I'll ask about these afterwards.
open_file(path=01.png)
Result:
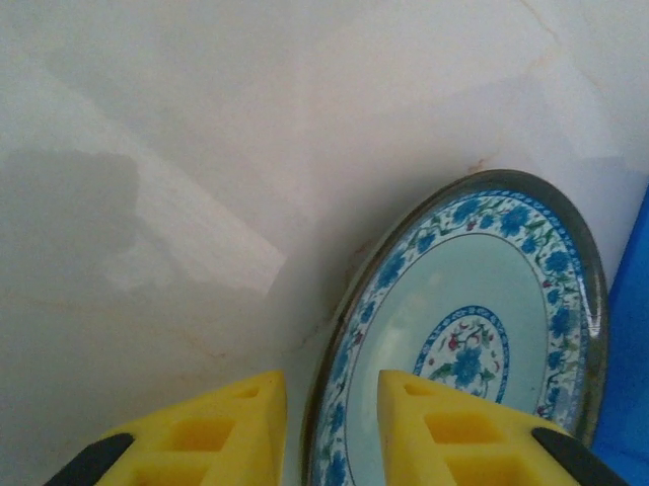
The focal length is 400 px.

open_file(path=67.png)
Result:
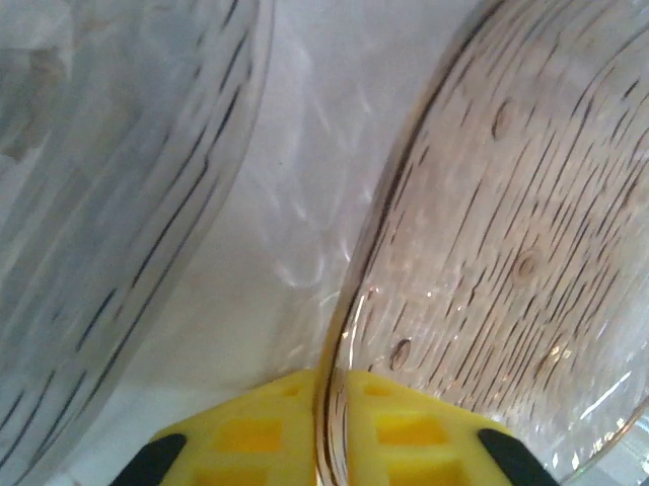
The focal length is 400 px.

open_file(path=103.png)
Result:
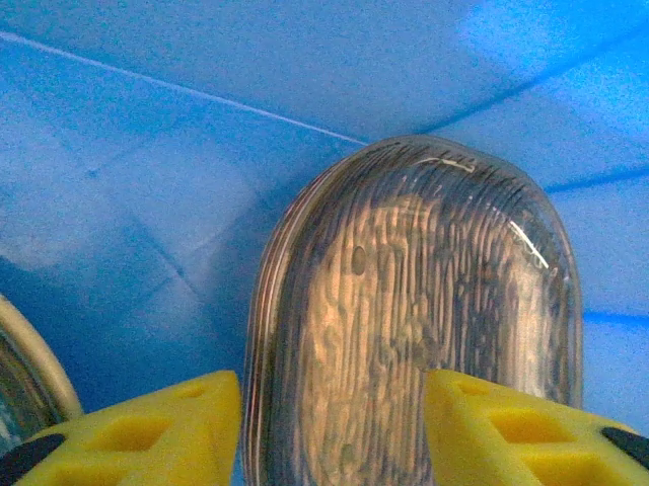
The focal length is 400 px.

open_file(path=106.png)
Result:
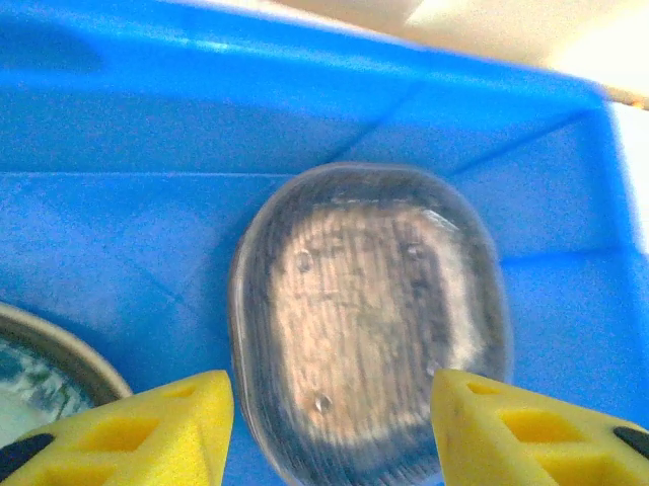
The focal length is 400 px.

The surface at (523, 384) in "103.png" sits 15.7 centimeters from the camera.
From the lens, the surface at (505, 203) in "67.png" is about 10.9 centimeters away.
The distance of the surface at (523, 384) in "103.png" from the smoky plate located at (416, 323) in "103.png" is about 5.7 centimeters.
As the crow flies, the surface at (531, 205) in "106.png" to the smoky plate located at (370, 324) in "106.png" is 10.1 centimeters.
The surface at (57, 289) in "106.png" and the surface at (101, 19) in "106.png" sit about 10.6 centimeters from each other.
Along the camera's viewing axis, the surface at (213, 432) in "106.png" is 8.1 centimeters out.
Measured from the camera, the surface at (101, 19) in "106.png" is 8.9 centimeters away.
